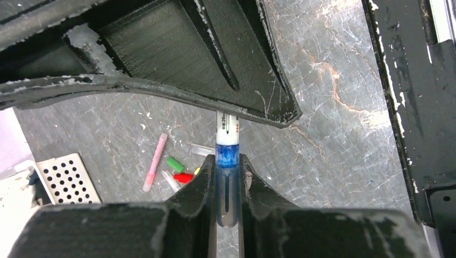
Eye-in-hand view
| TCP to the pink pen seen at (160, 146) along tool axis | 14 cm |
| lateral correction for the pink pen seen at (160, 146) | left |
